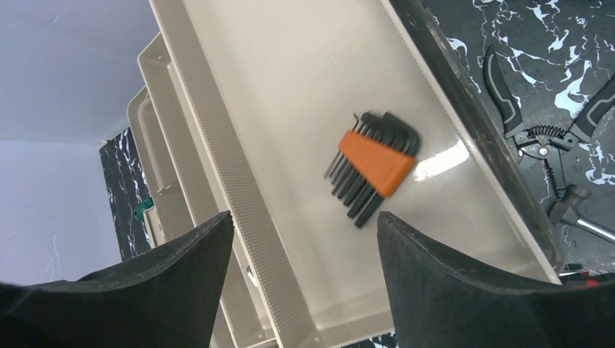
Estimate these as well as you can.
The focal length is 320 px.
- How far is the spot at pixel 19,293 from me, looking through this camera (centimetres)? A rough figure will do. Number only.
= 4
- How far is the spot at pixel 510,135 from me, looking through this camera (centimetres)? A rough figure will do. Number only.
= 34
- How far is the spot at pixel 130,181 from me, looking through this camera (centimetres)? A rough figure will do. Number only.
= 71
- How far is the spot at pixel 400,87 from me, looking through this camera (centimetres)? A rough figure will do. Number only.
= 21
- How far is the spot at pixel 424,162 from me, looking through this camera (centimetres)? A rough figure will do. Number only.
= 20
